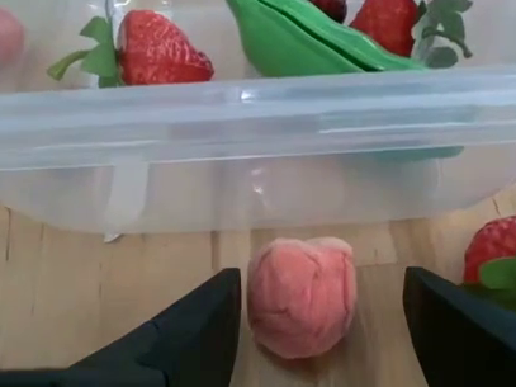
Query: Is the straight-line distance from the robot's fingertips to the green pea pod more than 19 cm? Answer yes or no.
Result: No.
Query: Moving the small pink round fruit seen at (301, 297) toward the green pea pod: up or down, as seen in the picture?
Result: Up.
